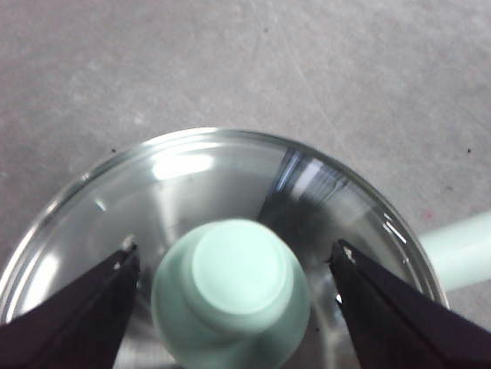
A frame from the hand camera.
Taken left-right from the claw, the lid is located 0.016 m to the left.
The distance between the camera and the lid comes out to 0.178 m.
The distance from the camera to the knob is 0.104 m.
